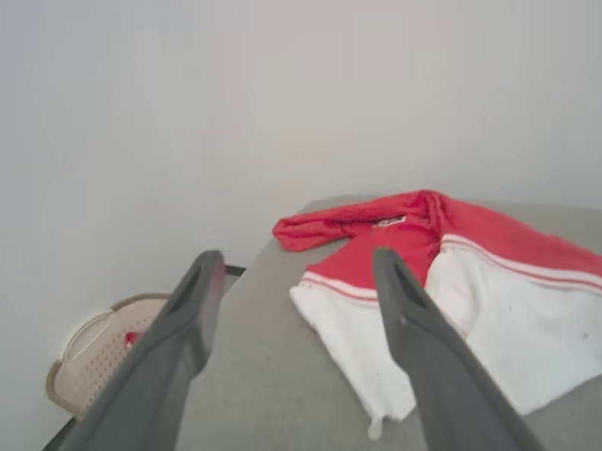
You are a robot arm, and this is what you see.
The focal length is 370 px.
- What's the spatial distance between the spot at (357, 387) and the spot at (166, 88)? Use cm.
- 74 cm
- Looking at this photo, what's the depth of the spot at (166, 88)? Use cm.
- 78 cm
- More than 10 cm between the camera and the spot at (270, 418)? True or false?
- true
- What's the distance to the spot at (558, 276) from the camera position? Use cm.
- 28 cm
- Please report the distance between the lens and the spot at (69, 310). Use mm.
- 687 mm
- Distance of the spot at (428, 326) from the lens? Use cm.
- 8 cm
